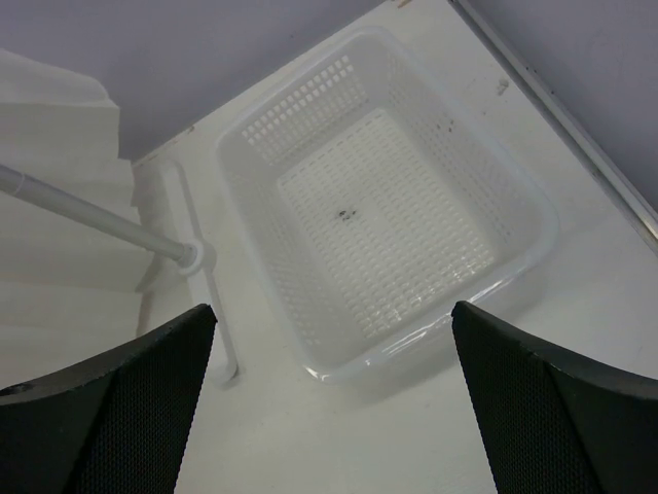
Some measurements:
The point at <285, 108> vs the point at <176, 281>, which is nearer the lens? Use a full sentence.
Between the point at <176, 281> and the point at <285, 108>, the nearer to the camera turns out to be the point at <285, 108>.
What's the camera's distance to the point at <430, 141>? Use a full sentence.
The photo places the point at <430, 141> at a depth of 18.7 in.
Depth reading at the point at <451, 142>? Use a full sentence.
Seen from the camera, the point at <451, 142> lies at a depth of 16.8 in.
Which has more distance from the camera: the point at <113, 215> or the point at <160, 469>? Use a full sentence.
Comparing the point at <113, 215> and the point at <160, 469>, the more distant object is the point at <113, 215>.
Tell me how far into the scene the point at <571, 301> sits, measured from the camera. Use a full sentence.
The camera sees the point at <571, 301> at a depth of 15.7 in.
